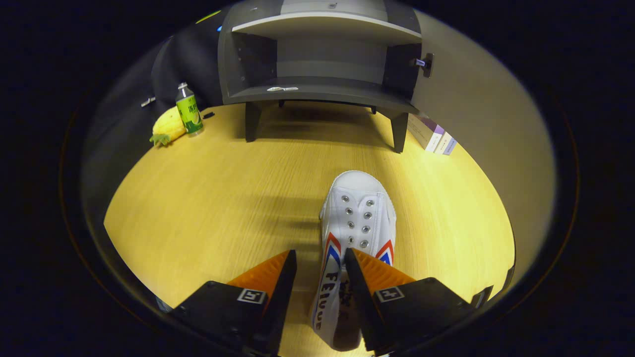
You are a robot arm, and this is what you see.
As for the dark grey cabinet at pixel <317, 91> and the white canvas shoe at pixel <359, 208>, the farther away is the dark grey cabinet.
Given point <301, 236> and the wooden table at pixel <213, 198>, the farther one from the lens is the wooden table at pixel <213, 198>.
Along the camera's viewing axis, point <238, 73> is 22.4 centimeters out.
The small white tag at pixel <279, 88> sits 24.4 centimeters from the camera.
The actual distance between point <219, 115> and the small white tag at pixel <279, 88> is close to 38.8 centimeters.
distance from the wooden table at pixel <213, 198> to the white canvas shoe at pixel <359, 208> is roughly 24.0 centimeters
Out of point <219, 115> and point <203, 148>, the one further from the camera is point <219, 115>.
